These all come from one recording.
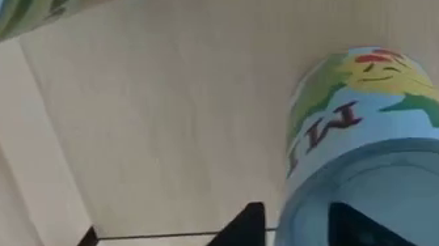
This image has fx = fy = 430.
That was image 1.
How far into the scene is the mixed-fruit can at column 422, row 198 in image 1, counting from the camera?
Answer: The mixed-fruit can at column 422, row 198 in image 1 sits about 10.8 cm away.
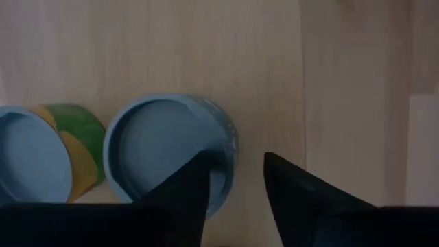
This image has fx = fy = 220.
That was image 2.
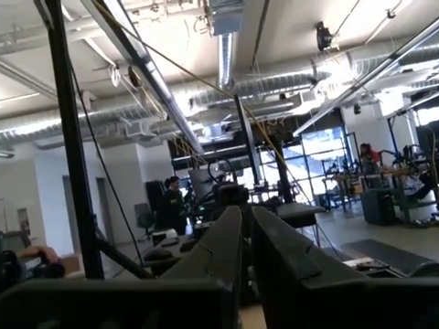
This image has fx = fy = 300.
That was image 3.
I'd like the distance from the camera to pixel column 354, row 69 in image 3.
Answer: Maybe 417.3 cm.
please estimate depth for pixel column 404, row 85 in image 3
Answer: It's about 486.4 cm away.
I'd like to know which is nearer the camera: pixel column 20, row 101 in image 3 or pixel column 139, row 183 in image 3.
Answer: That would be pixel column 20, row 101 in image 3.
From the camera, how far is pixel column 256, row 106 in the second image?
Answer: Looks like 14.5 cm.
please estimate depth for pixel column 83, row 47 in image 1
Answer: Depth: 23.4 cm.
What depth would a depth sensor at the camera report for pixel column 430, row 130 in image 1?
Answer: About 9.6 cm.
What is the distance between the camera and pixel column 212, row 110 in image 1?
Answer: Pixel column 212, row 110 in image 1 sits about 23.5 cm away.
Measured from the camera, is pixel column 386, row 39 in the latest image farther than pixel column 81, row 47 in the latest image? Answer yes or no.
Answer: Yes
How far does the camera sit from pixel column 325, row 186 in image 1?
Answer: 10.9 cm.
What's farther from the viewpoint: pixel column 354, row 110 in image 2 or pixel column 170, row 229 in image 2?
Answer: Pixel column 354, row 110 in image 2 is further.
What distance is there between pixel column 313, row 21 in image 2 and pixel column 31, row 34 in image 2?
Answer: I get 19.9 cm.
